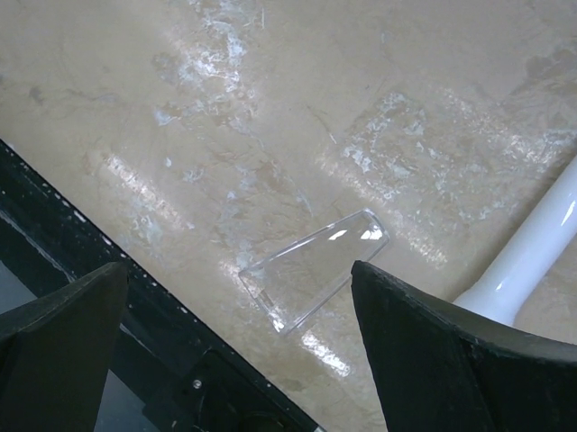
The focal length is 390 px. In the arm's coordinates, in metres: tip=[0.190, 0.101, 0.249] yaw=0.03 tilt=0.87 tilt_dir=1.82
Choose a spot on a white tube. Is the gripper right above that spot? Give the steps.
White tube: pixel (495, 297)
Going straight down, the gripper lands at: (299, 255)
Error right in the image: about 0.161 m
Error up in the image: about -0.030 m
Image right, in the arm's axes = (cos(yaw), sin(yaw)) = (cos(0.03), sin(0.03)) = (1.000, 0.030)
Image up, in the arm's axes = (-sin(yaw), cos(yaw)) = (-0.030, 1.000)
Move = error right * image right + error up * image up = 0.161 * (1.000, 0.030) + (-0.030) * (-0.030, 1.000) = (0.162, -0.025) m
New position = tip + move = (0.190, 0.101) + (0.162, -0.025) = (0.352, 0.076) m
Length of the move = sqrt(0.162^2 + (-0.025)^2) = 0.164 m
Lined up (within 0.02 m)? 0.164 >= 0.02, so no
